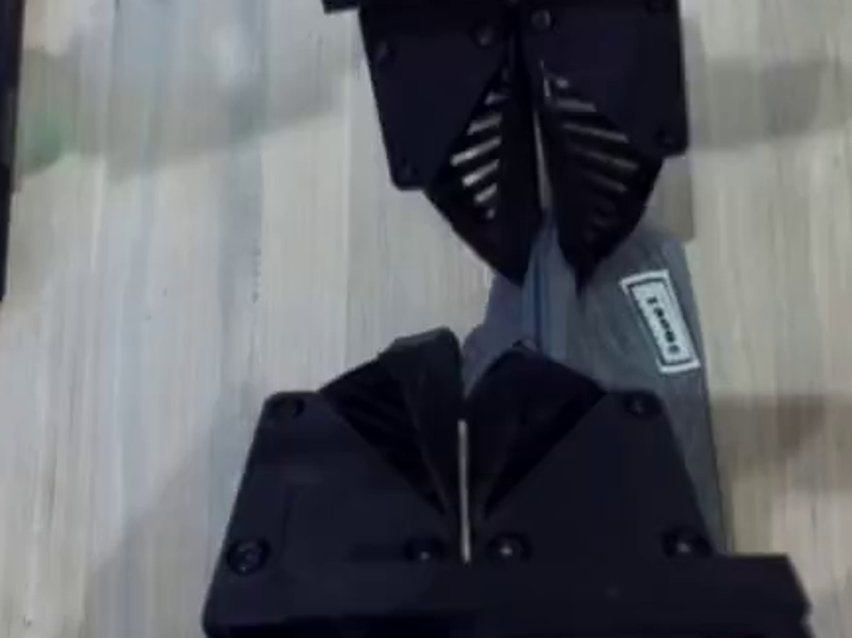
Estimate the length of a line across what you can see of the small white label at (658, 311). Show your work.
Actual span ≈ 3.6 cm
Edges: (643, 274), (683, 372)
Span in pixels = √((683 - 643)² + (372 - 274)²) = 106 px
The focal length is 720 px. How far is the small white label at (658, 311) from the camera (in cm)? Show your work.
Depth = focal length · actual span / span in pixels = 720 · 3.6 / 106 = 24.5 cm
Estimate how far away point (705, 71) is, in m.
0.303
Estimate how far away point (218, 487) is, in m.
0.336
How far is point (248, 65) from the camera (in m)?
0.359
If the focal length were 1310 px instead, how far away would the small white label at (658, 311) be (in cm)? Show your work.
Depth = focal length · actual span / span in pixels = 1310 · 3.6 / 106 = 44.5 cm
